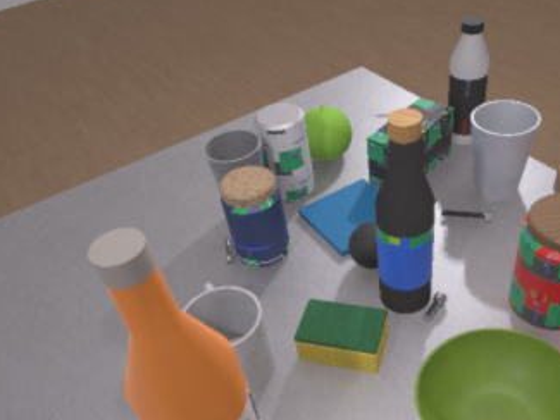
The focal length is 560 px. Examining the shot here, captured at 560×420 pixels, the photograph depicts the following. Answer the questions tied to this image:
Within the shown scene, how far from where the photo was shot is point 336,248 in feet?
2.322

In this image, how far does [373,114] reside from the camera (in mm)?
959

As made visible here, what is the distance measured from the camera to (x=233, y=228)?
67.7 cm

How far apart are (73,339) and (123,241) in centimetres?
41.7

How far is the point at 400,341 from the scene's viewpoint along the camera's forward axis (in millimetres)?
585

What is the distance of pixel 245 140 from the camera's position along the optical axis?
2.503ft

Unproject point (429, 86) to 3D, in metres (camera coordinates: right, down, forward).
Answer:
(0.707, -0.575, 2.665)

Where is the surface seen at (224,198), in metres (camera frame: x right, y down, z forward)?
(-0.062, -0.012, 0.658)

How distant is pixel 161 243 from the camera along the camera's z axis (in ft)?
2.561

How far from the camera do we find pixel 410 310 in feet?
2.000

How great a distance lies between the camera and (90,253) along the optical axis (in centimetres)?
30.2

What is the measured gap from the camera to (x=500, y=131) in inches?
29.33

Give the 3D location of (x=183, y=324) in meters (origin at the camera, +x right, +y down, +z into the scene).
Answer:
(-0.058, 0.070, 0.341)
